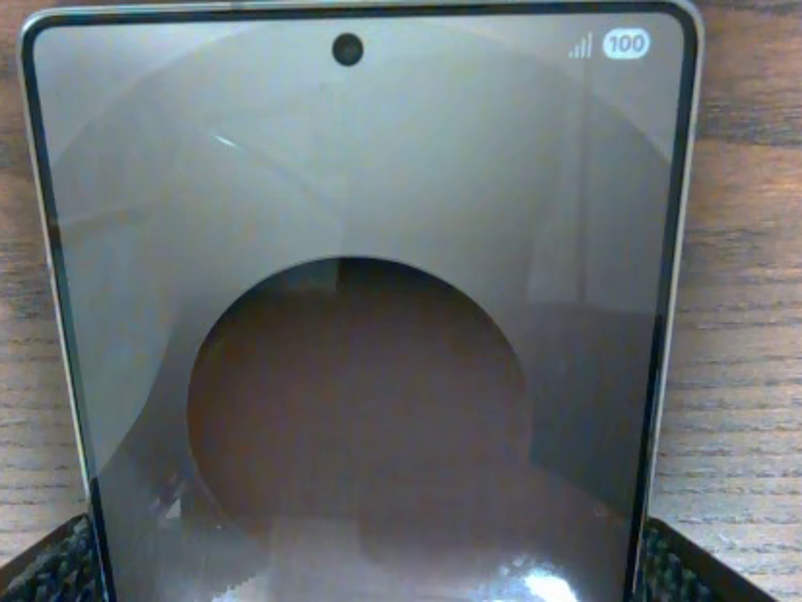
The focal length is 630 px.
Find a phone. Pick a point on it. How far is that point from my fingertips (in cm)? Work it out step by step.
Where the fingertips would meet: pixel (378, 554), depth ≈ 9.5 cm
Phone: pixel (366, 181), depth ≈ 7.6 cm
Ahead = object depth - fingertip depth = 7.6 - 9.5 = -1.9 cm
Right of the fingertips ≈ -0.1 cm
Down from the fingertips ≈ -5.2 cm
Distance = sqrt(ahead^2 + right^2 + down^2) = sqrt((-1.9)^2 + (-0.1)^2 + (-5.2)^2) = 5.5 cm
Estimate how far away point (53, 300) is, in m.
0.09
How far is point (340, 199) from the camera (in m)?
0.08
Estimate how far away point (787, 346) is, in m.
0.09
